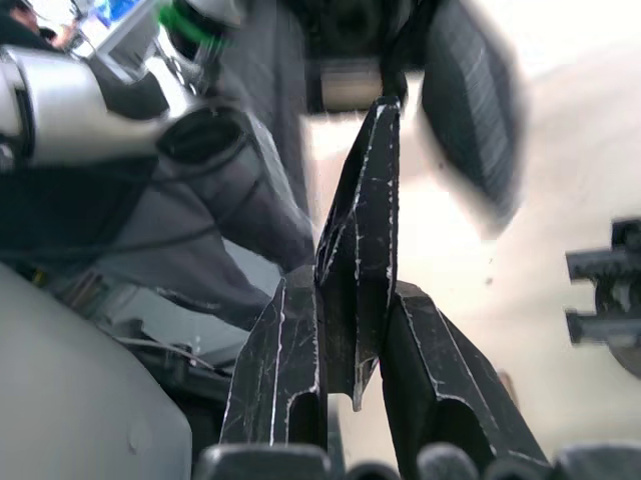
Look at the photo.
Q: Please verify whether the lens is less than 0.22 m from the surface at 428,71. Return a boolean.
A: True
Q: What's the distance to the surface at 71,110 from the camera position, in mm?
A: 236 mm.
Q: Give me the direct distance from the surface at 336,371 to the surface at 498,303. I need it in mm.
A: 179 mm.
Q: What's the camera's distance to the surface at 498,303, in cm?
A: 23 cm.
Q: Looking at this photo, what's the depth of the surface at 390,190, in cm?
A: 7 cm.
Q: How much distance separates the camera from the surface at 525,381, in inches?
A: 8 in.
